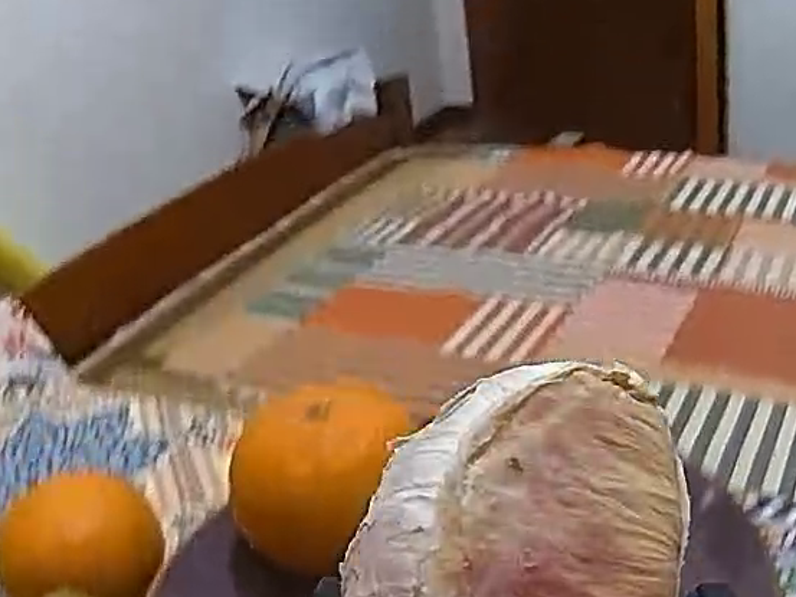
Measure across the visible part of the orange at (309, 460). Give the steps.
True span ≈ 6.2 cm
Opposite edges: (260, 552), (351, 384)
Span in the image = √((351 - 260)² + (552 - 384)²) = 191 px
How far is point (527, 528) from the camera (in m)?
0.110
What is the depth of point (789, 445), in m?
0.665
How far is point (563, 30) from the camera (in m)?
2.675
